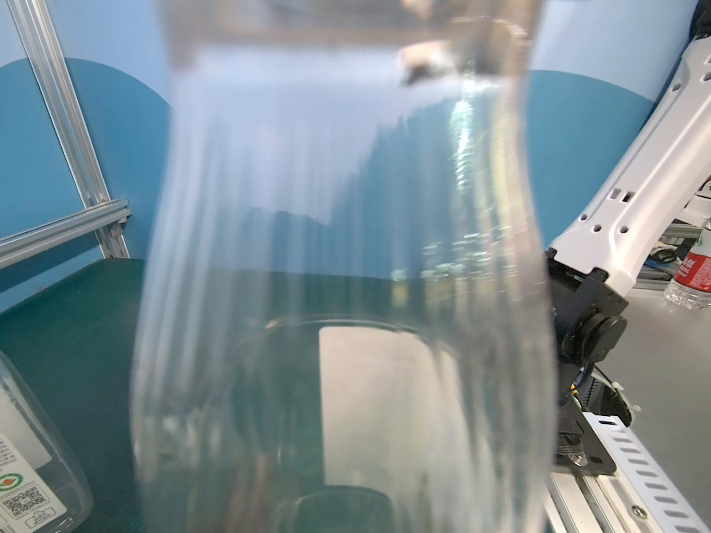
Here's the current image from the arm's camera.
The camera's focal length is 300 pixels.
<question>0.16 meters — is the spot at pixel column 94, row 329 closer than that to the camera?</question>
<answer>nope</answer>
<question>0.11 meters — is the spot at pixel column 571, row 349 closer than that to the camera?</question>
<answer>nope</answer>
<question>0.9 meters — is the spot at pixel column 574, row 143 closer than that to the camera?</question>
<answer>yep</answer>
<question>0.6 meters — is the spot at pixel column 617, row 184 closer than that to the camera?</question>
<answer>yep</answer>
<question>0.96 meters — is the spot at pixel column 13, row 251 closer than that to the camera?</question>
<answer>yep</answer>
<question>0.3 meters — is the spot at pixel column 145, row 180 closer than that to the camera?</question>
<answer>nope</answer>
